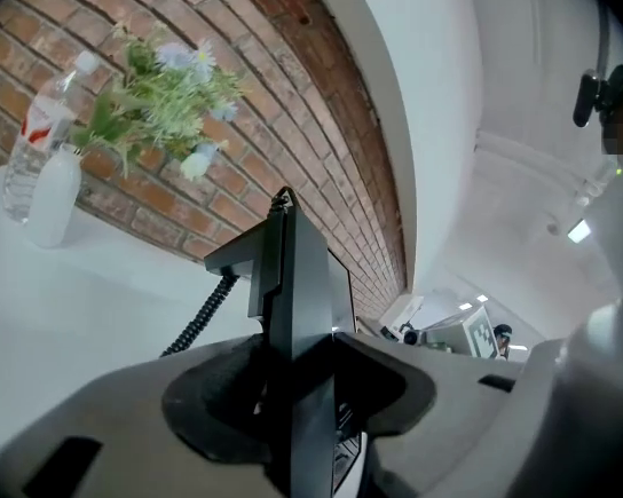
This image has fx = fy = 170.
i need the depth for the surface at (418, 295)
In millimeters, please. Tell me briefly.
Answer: In camera coordinates, the surface at (418, 295) has a depth of 2694mm.
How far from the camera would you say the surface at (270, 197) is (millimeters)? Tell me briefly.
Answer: The surface at (270, 197) appears at a camera distance of 438mm.
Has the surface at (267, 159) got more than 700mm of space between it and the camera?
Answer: No.
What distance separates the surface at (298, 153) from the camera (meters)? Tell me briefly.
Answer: The surface at (298, 153) appears at a camera distance of 0.423m.
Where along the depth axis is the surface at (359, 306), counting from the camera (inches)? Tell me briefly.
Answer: The surface at (359, 306) lies at roughly 55.7in from the camera.
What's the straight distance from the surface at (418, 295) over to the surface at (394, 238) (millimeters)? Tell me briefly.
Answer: The direct distance between the surface at (418, 295) and the surface at (394, 238) works out to 2177mm.
